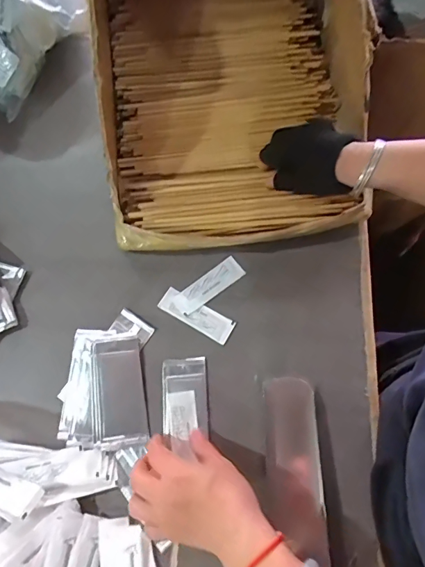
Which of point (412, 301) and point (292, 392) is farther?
point (412, 301)

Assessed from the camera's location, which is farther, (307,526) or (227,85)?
(227,85)

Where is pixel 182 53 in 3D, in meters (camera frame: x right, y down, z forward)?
(-0.041, -0.313, 0.570)

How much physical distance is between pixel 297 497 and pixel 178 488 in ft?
0.434

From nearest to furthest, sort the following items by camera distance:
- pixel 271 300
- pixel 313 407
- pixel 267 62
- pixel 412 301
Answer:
pixel 313 407
pixel 271 300
pixel 267 62
pixel 412 301

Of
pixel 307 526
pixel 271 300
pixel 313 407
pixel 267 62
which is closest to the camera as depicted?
pixel 307 526

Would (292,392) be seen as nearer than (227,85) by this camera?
Yes

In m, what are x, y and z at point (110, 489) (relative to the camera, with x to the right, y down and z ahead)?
(-0.105, 0.213, 0.433)

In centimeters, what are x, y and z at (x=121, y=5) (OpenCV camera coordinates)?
(-12.9, -39.3, 59.2)

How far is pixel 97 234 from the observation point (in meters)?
0.542

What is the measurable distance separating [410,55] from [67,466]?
2.262 ft

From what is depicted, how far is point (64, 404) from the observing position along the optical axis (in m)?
0.472

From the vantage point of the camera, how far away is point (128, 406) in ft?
1.515

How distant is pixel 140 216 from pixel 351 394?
1.050ft

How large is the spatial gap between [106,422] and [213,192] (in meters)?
0.303

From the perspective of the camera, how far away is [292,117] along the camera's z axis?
1.812ft

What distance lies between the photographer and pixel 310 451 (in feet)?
1.430

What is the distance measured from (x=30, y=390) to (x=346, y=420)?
0.357 meters

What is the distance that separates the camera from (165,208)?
51.8cm

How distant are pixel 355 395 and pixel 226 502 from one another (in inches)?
7.51

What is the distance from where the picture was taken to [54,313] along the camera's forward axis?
0.514 m

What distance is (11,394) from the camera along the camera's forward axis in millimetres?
484

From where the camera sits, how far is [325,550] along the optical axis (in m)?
0.396
